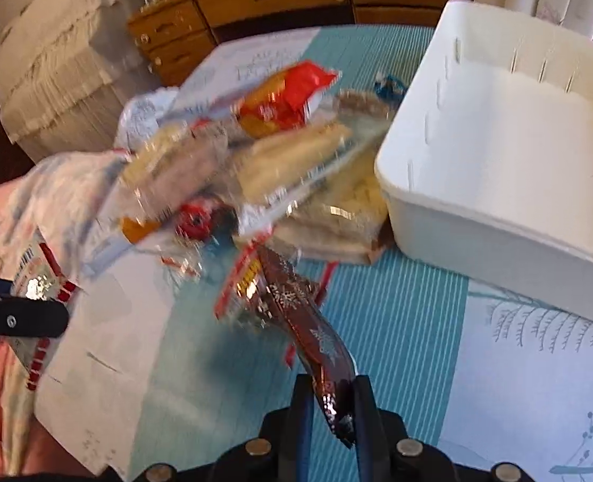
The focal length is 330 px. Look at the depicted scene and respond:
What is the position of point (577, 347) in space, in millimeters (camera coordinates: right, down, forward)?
(197, 66, 156)

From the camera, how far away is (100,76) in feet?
3.551

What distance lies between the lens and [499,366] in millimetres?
171

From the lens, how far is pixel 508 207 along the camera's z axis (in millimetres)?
221

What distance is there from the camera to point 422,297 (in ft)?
0.690

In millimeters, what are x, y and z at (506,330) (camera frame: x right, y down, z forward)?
(142, 56, 181)

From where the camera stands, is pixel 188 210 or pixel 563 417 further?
pixel 188 210

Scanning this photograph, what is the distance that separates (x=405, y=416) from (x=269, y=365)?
0.332 ft

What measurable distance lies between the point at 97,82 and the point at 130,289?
52.56 inches

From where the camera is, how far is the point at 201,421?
0.212 m

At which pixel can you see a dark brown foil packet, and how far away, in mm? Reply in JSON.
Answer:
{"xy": [314, 338], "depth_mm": 119}

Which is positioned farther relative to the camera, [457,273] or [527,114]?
[527,114]

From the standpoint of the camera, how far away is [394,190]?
0.157 meters

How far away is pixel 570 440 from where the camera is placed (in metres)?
0.127

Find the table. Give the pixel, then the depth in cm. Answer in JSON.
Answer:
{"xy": [399, 326], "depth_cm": 20.5}

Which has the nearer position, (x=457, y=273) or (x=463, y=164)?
(x=457, y=273)

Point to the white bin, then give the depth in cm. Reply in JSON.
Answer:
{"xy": [532, 247], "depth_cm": 13.1}

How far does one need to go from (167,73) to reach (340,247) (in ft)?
4.349

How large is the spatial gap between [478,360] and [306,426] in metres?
0.155

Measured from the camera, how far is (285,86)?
240 millimetres
